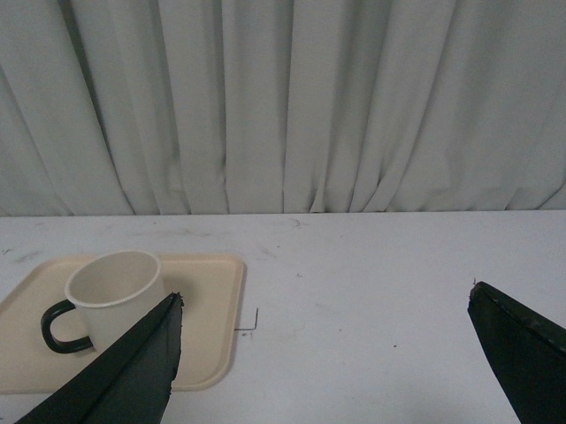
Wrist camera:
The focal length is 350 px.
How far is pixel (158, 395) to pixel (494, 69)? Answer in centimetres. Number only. 59.8
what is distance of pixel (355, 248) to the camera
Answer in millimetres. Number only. 568
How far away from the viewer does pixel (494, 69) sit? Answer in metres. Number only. 0.506
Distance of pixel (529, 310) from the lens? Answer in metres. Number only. 0.082
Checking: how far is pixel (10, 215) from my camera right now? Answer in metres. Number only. 0.663
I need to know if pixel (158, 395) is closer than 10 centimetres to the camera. Yep.
